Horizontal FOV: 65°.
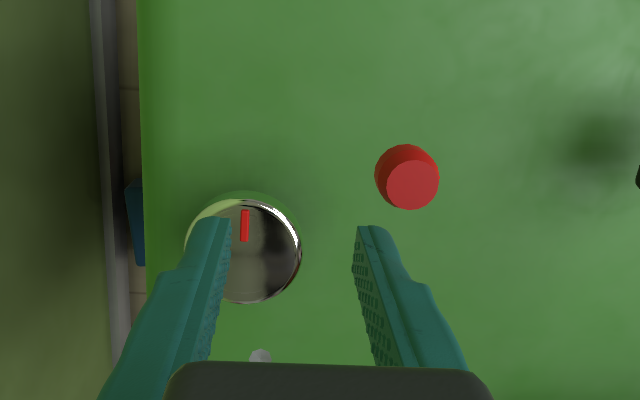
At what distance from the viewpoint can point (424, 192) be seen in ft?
0.563

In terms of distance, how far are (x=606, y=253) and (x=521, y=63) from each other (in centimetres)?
13.6

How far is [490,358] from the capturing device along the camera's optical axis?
1.113 feet

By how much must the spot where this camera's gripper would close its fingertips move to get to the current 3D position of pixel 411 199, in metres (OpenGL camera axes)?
(0.040, 0.015, -0.004)

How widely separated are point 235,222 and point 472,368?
0.677 feet

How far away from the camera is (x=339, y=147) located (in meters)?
0.282

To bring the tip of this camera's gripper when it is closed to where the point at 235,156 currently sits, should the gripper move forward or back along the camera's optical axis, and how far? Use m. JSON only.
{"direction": "forward", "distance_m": 0.113}

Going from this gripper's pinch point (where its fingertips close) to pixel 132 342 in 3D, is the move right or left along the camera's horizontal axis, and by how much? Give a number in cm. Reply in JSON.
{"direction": "left", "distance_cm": 2.8}

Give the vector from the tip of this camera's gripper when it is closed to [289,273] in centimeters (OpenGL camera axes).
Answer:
(-0.6, -2.1, -7.8)

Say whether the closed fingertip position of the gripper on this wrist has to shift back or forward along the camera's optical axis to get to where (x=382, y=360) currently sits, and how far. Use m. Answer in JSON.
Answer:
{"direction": "back", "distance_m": 0.053}

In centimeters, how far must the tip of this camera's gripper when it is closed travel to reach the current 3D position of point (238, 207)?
7.2

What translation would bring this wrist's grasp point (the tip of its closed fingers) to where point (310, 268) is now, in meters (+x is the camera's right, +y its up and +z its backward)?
(0.003, -0.027, -0.140)

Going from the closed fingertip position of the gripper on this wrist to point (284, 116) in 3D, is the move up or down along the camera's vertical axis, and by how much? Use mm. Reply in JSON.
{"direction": "up", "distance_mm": 60}

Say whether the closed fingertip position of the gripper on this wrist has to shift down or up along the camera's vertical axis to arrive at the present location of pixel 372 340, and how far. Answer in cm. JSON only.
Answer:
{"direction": "down", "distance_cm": 2.2}

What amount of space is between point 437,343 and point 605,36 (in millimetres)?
238

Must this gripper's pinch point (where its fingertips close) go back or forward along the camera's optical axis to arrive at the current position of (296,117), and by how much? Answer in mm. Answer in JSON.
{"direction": "forward", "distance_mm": 107}

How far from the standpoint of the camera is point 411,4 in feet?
0.845

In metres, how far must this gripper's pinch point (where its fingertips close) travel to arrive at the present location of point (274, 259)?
0.078

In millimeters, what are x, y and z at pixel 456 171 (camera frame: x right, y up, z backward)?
(79, 17, -291)

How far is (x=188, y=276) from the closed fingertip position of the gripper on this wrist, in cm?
5.0
